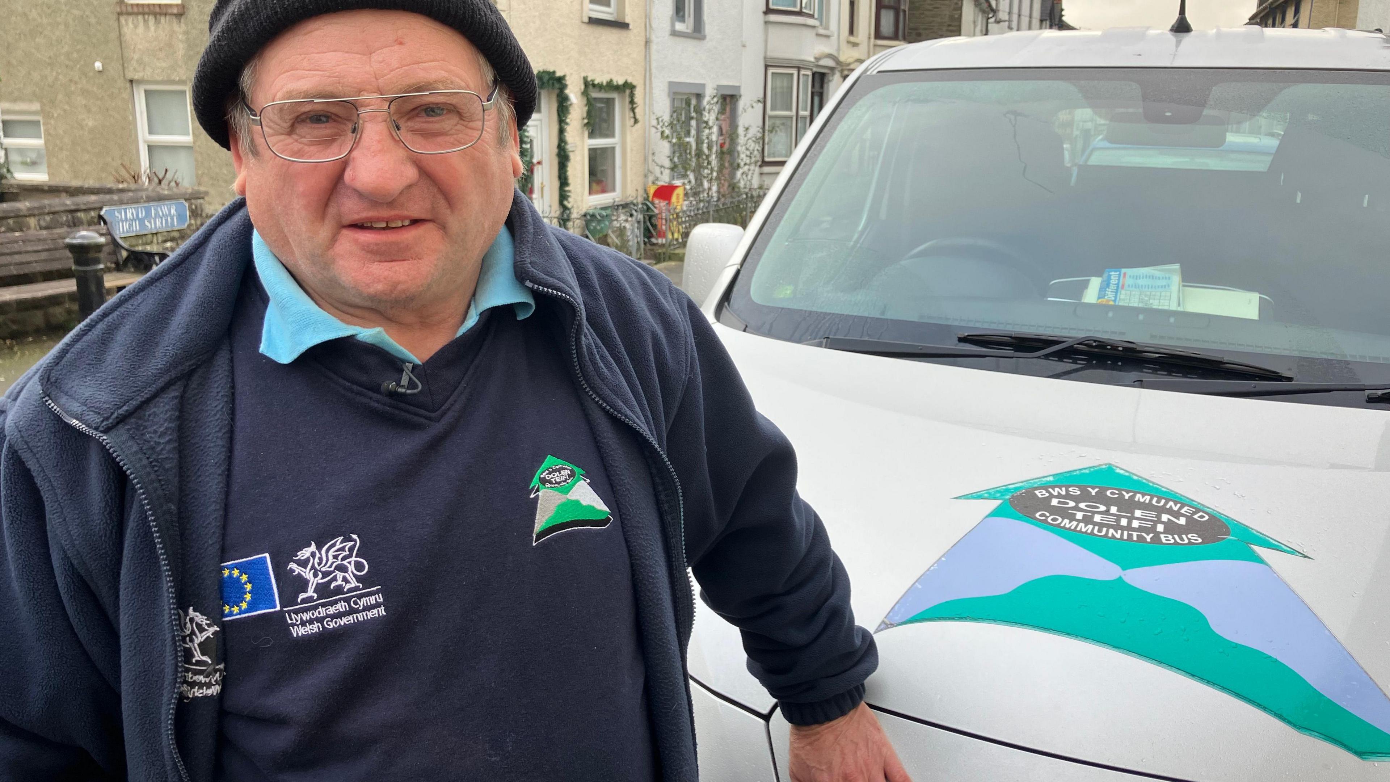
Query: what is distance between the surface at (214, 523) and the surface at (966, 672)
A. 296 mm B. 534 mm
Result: B
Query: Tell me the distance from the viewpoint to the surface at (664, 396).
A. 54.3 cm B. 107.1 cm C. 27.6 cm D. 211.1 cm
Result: B
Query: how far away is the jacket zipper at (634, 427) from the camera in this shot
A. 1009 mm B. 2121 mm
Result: A
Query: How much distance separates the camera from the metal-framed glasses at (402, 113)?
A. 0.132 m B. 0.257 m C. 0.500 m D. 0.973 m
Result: D
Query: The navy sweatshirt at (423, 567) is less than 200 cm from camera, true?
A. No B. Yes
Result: B
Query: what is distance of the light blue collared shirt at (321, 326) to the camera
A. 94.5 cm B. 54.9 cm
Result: A
